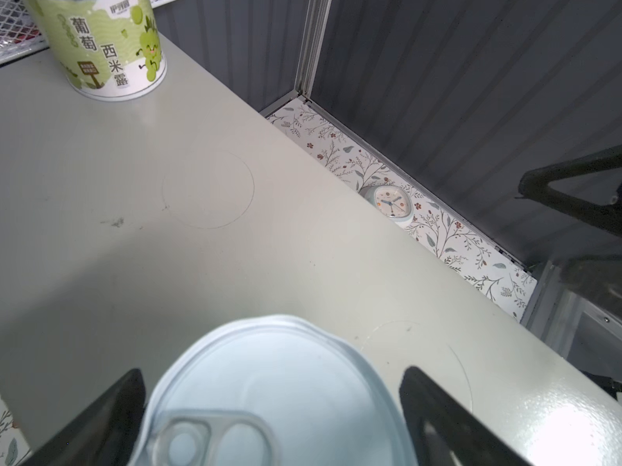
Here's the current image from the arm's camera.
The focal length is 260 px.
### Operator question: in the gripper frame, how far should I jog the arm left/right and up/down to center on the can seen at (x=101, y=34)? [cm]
Left: 10.3 cm / up: 11.7 cm.

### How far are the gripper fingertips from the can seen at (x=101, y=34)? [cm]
About 20.7 cm.

